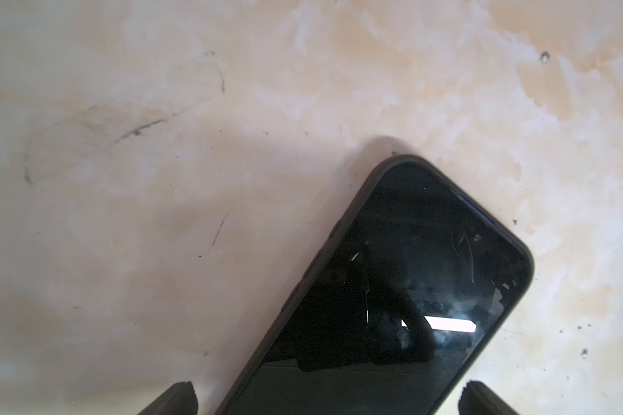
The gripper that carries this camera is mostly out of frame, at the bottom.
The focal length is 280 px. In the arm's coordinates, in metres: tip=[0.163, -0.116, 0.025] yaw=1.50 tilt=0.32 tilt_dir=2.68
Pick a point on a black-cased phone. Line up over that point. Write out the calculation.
Black-cased phone: pixel (376, 326)
Spot straight below the gripper: (318, 373)
Gap right in the image: about 0.022 m
Gap up in the image: about 0.018 m
Image right, in the arm's axes = (cos(yaw), sin(yaw)) = (cos(1.50), sin(1.50)) = (0.071, 0.997)
Image up, in the arm's axes = (-sin(yaw), cos(yaw)) = (-0.997, 0.071)
Move = gap right * image right + gap up * image up = 0.022 * (0.071, 0.997) + 0.018 * (-0.997, 0.071) = (-0.016, 0.023) m
Target = tip + move = (0.163, -0.116) + (-0.016, 0.023) = (0.147, -0.093) m
Distance to move = sqrt((-0.016)^2 + 0.023^2) = 0.028 m
Lined up already (within 0.02 m)? 0.028 >= 0.02, so no
